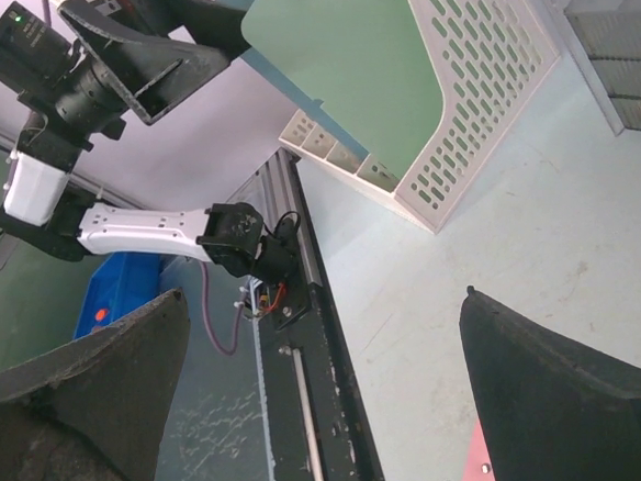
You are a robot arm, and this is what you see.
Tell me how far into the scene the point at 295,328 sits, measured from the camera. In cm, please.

About 66.4 cm from the camera.

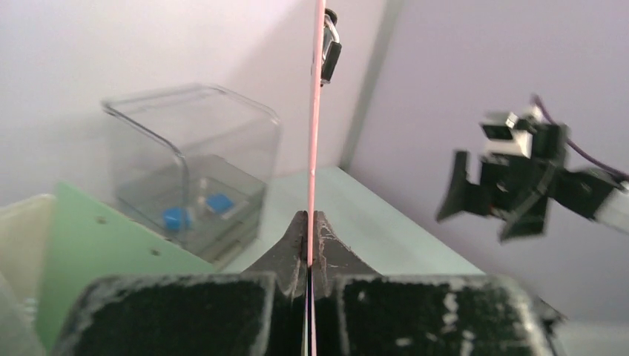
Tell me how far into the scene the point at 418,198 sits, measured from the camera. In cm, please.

About 102.7 cm from the camera.

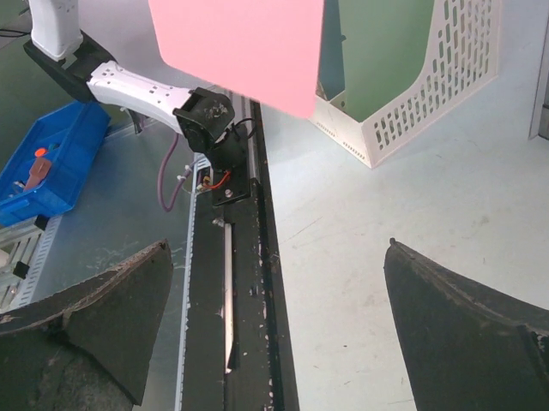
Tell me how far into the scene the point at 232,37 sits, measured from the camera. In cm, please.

About 36.9 cm from the camera.

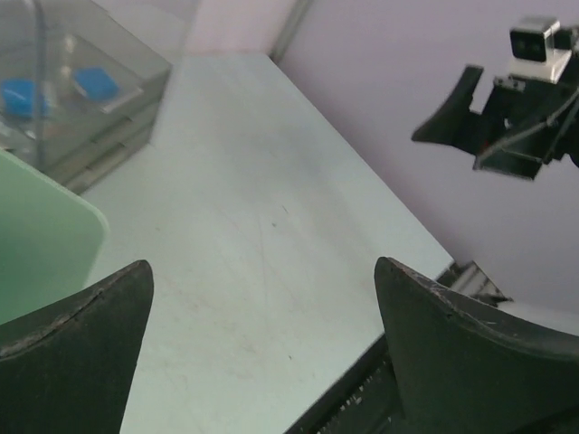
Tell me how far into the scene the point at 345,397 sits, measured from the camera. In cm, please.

About 54.7 cm from the camera.

